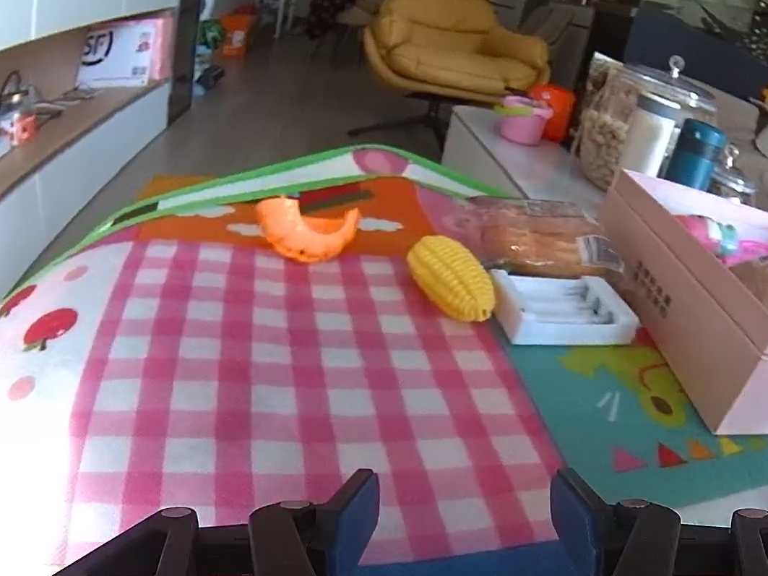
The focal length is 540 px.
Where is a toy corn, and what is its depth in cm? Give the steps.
Pixel: (451, 277)
Opposite edges: (429, 301), (477, 259)
Size in pixels = √((477 - 429)² + (301 - 259)²) = 64 px
True size ≈ 3.2 cm
Depth = focal length · true size / size in pixels = 540 · 3.2 / 64 = 27.0 cm
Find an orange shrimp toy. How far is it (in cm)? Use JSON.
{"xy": [307, 226], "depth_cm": 27.1}
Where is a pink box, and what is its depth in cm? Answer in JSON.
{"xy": [686, 320], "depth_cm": 27.5}
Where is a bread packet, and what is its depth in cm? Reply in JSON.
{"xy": [538, 237], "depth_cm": 31.2}
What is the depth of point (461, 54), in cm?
189.7
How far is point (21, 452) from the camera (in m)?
0.14
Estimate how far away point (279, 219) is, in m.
0.26
